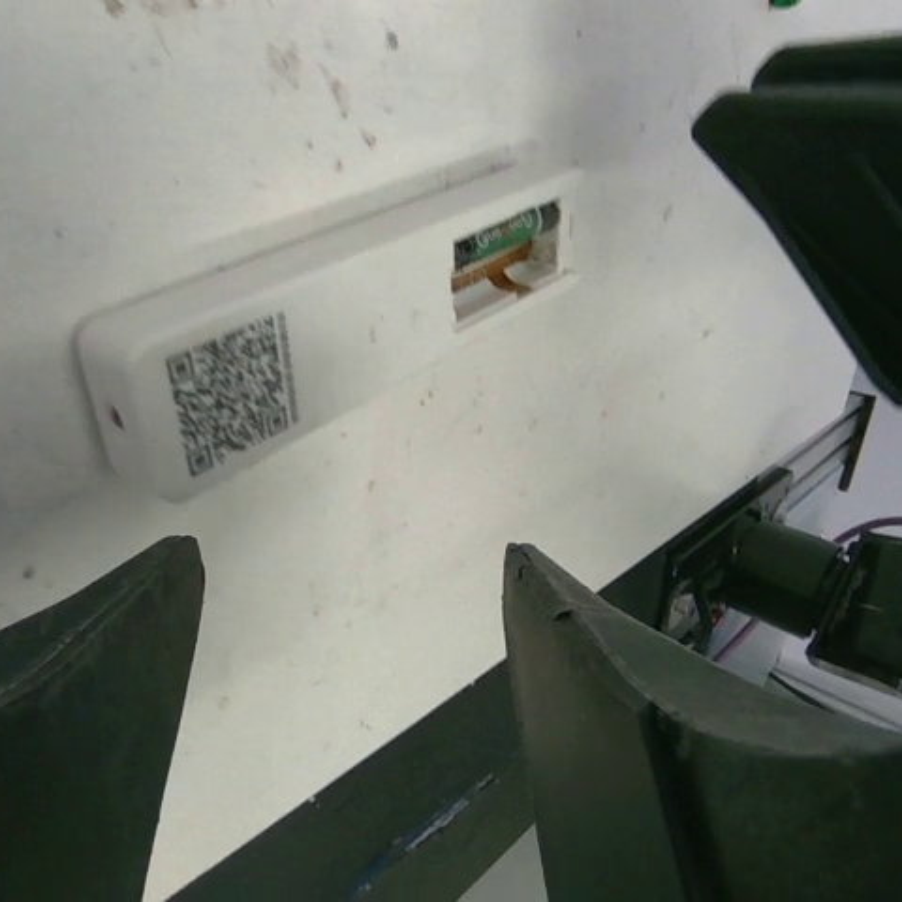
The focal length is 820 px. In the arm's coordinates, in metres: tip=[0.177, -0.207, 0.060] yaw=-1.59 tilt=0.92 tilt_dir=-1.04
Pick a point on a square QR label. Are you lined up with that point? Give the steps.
Square QR label: at (235, 391)
Where the gripper would land if lowered straight down: (178, 465)
Gap right in the image ≈ 0.002 m
Gap up in the image ≈ 0.023 m
Image right, in the arm's axes = (cos(yaw), sin(yaw)) = (cos(-1.59), sin(-1.59)) = (-0.019, -1.000)
Image up, in the arm's axes = (-sin(yaw), cos(yaw)) = (1.000, -0.019)
Move = gap right * image right + gap up * image up = 0.002 * (-0.019, -1.000) + 0.023 * (1.000, -0.019) = (0.023, -0.002) m
Goal = tip + move = (0.177, -0.207) + (0.023, -0.002) = (0.200, -0.209) m
Distance to move = sqrt(0.023^2 + (-0.002)^2) = 0.023 m
Lined up (within 0.02 m)? 0.023 >= 0.02, so no
